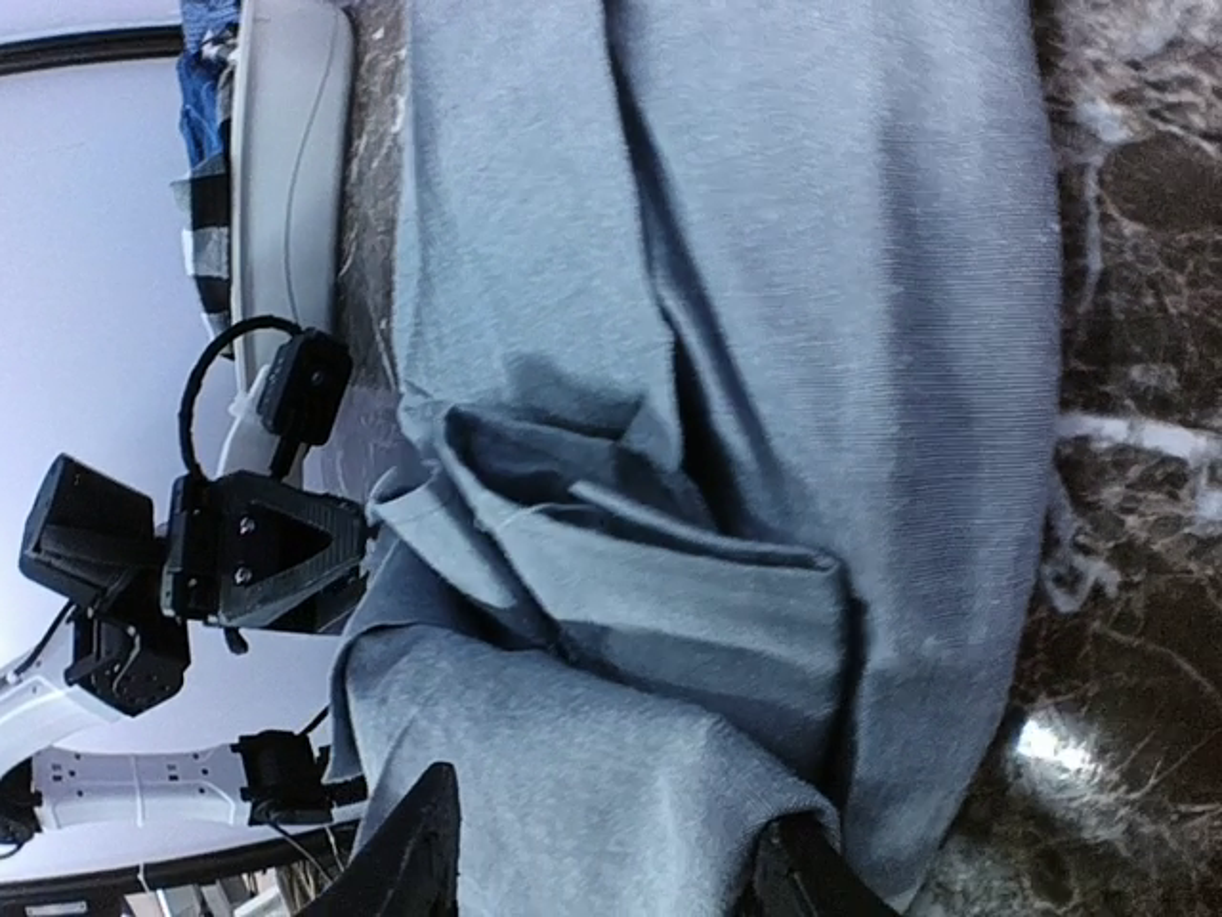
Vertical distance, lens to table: 8.4 cm
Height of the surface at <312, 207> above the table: 2.3 cm
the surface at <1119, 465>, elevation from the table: 0.0 cm
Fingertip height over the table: 4.3 cm
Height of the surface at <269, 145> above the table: 5.6 cm
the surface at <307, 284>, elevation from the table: 2.4 cm
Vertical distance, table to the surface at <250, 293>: 6.8 cm
